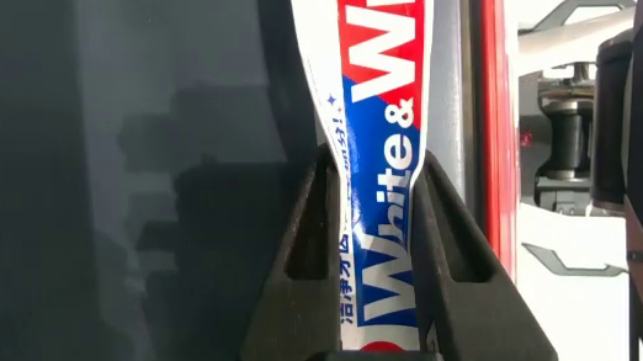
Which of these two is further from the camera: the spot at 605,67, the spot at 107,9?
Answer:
The spot at 605,67.
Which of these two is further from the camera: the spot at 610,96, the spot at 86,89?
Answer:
The spot at 610,96.
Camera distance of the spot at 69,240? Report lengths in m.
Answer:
About 0.181 meters.
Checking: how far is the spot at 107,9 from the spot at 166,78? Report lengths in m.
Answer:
About 0.036 meters.
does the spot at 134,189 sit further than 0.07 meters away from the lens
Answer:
Yes.
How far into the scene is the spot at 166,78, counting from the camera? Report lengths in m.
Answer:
About 0.169 meters.
